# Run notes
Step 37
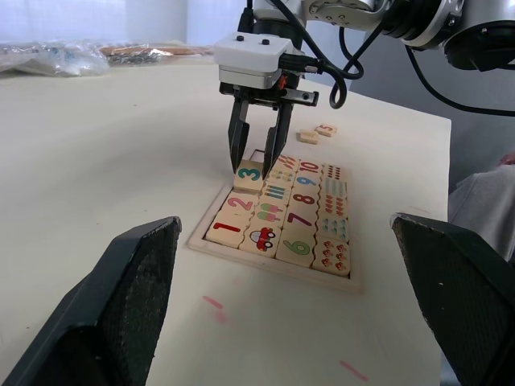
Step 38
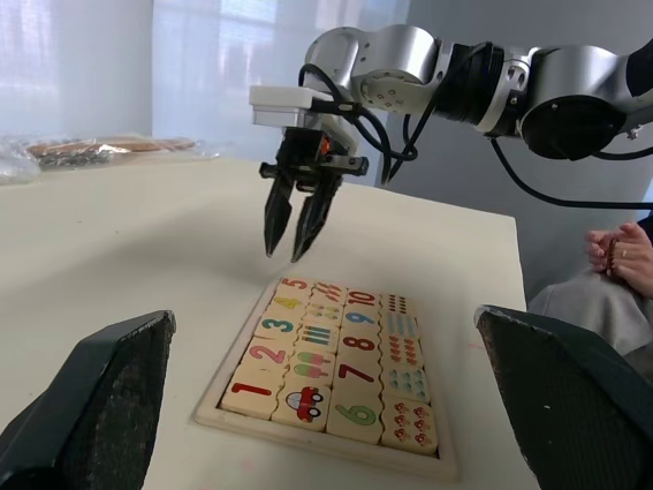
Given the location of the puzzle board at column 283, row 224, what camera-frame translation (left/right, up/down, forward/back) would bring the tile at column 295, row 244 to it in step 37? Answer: left by 0.3 in; up by 0.6 in; forward by 0.8 in
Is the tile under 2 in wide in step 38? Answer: yes
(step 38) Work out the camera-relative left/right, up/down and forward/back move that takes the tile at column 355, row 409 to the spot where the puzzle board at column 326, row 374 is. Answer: left by 0.5 in; up by 0.6 in; forward by 1.1 in
